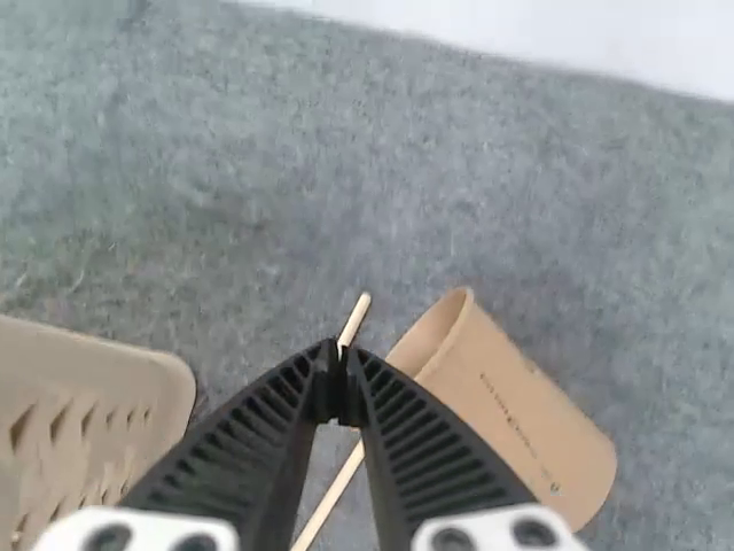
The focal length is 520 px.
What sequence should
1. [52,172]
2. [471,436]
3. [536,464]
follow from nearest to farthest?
[471,436] → [536,464] → [52,172]

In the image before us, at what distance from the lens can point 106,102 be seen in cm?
27.2

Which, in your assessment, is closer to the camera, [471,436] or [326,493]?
[471,436]

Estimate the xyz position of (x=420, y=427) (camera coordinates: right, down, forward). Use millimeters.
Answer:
(8, 30, 103)

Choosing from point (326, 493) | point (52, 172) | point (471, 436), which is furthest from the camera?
point (52, 172)

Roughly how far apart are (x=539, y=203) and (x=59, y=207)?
244 mm

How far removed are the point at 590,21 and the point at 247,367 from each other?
24.7 centimetres

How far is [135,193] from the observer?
0.260 meters

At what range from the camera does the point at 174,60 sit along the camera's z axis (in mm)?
281

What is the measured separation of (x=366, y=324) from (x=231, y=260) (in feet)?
0.243

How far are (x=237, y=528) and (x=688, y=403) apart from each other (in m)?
0.250

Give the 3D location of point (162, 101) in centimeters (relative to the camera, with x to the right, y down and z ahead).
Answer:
(-11.4, -9.2, 27.4)

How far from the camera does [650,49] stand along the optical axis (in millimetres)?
281

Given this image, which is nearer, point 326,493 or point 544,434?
point 544,434

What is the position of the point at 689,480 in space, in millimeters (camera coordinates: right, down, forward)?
(148, 97, 246)

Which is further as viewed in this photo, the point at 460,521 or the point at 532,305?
the point at 532,305

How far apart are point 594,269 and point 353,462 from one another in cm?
15.5

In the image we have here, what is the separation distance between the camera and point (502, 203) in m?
0.274

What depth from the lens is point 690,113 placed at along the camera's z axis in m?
0.297

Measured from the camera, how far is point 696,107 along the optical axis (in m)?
0.298

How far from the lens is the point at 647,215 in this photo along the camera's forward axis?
0.278 m

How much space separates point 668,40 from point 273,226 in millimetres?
229

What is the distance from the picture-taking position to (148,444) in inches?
7.59
